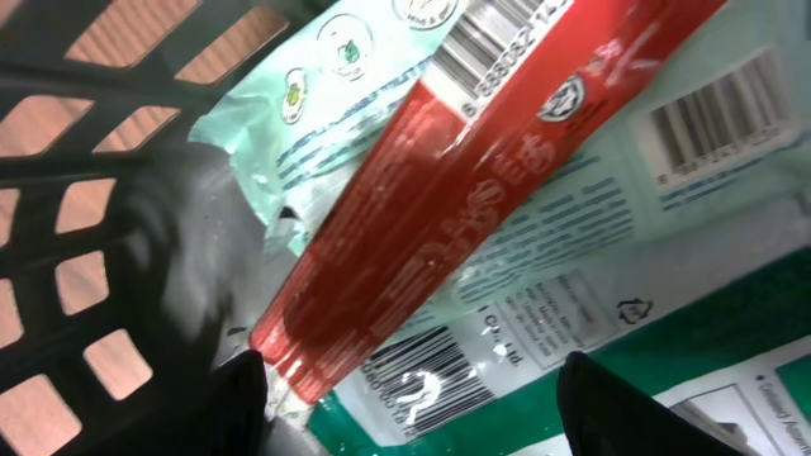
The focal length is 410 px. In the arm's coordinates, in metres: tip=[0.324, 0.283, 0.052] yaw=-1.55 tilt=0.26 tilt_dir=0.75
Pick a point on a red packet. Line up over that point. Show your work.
Red packet: pixel (488, 126)
Where the gripper would land: (413, 343)
Offset right in the image: about 0.016 m
Offset up in the image: about 0.056 m
Image right, in the arm's axes = (cos(yaw), sin(yaw)) = (cos(-1.55), sin(-1.55)) = (0.021, -1.000)
Image up, in the arm's axes = (-sin(yaw), cos(yaw)) = (1.000, 0.021)
Move = offset right * image right + offset up * image up = 0.016 * (0.021, -1.000) + 0.056 * (1.000, 0.021) = (0.056, -0.015) m
Target = tip + move = (0.324, 0.283) + (0.056, -0.015) = (0.380, 0.268) m
Length of the move = sqrt(0.056^2 + (-0.015)^2) = 0.058 m
Lined up already (within 0.02 m)? 0.058 >= 0.02, so no
